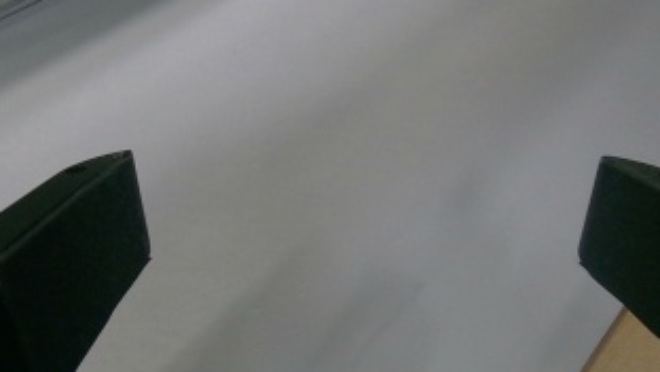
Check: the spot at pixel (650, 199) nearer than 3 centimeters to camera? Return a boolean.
False

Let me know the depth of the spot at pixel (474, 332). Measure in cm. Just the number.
12.6

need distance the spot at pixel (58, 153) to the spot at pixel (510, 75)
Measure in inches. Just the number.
6.7

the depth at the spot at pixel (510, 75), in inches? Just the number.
7.1

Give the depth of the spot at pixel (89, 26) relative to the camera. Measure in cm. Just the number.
19.6

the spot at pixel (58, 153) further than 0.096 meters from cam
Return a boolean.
True

